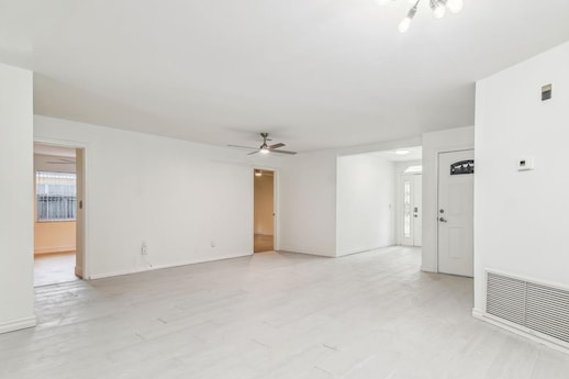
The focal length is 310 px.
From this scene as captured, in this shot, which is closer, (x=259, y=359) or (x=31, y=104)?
(x=259, y=359)

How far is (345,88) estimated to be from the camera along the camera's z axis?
11.1 ft

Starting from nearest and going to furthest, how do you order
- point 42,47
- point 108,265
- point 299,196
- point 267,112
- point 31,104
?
point 42,47, point 31,104, point 267,112, point 108,265, point 299,196

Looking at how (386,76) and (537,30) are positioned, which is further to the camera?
(386,76)

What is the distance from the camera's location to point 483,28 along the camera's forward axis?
219 centimetres

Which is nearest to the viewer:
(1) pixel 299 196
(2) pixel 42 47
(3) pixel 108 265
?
(2) pixel 42 47

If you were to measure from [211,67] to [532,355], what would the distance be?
3.68 metres

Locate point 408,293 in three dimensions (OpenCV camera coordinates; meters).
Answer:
(1.69, 1.42, 4.04)

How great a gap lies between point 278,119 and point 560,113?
3270 millimetres

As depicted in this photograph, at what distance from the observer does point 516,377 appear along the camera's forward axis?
2011 millimetres

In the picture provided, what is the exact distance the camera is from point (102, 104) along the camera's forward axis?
413 centimetres

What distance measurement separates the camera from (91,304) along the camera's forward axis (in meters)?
3.76

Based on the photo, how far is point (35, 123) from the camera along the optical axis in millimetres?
4723

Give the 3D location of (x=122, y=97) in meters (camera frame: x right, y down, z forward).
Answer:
(-1.94, -1.11, 3.82)

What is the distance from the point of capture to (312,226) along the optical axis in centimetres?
736

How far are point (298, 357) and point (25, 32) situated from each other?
3.29m

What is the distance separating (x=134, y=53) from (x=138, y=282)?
345cm

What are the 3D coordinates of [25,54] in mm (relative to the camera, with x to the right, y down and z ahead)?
(-2257, -1179, 2835)

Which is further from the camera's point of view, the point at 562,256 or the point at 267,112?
the point at 267,112

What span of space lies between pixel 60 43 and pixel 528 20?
355 cm

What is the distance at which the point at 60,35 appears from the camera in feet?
8.18

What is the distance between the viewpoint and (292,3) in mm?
1970

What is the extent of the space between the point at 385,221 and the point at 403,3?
23.2 feet
